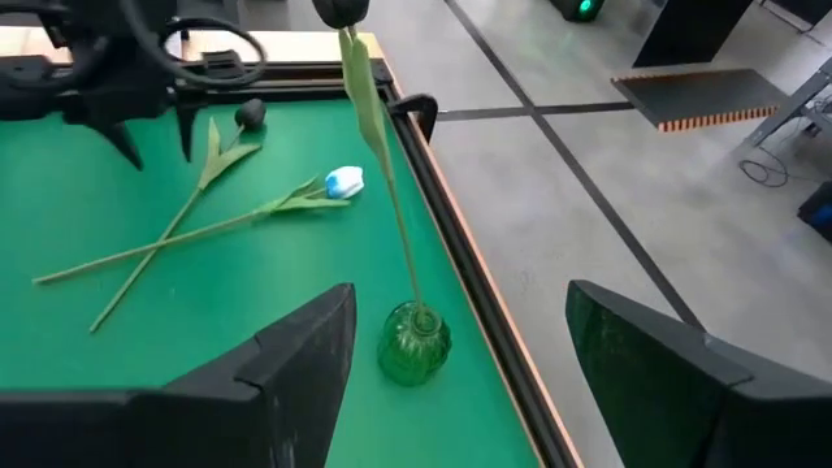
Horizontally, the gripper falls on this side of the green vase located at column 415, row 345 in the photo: right
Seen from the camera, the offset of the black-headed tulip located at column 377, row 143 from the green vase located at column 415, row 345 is 1.0 inches left, 6.3 inches up and 3.1 inches back.
